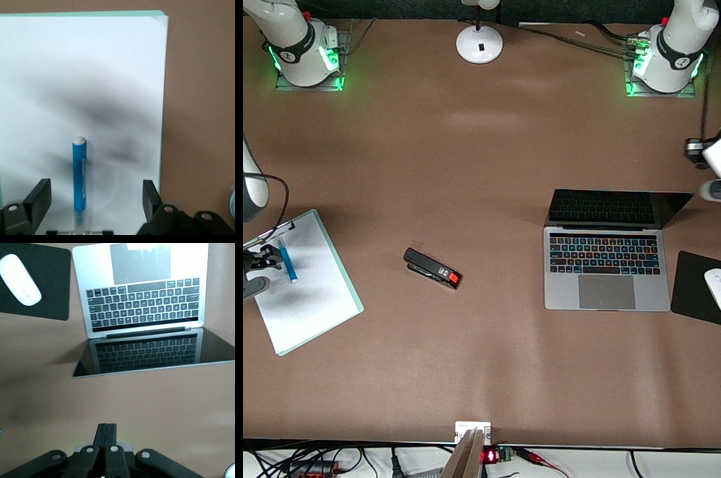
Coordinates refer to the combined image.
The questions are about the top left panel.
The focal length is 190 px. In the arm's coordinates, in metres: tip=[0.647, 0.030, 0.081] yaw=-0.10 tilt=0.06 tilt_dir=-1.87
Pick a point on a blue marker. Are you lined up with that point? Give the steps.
Blue marker: at (80, 178)
Where the gripper would land: (102, 153)
Offset right in the picture ≈ -0.027 m
Offset up in the picture ≈ -0.028 m
Picture right, in the arm's axes = (cos(yaw), sin(yaw)) = (cos(-0.10), sin(-0.10)) = (0.995, -0.100)
Picture up, in the arm's axes = (-sin(yaw), cos(yaw)) = (0.100, 0.995)
Move = offset right · picture right + offset up · picture up = -0.027 · (0.995, -0.100) + (-0.028) · (0.100, 0.995) = (-0.030, -0.025) m
Goal = tip + move = (0.647, 0.030) + (-0.030, -0.025) = (0.617, 0.005) m
Distance to move = √((-0.030)² + (-0.025)²) = 0.039 m
Lined up (within 0.02 m)? 0.039 ≥ 0.02, so no
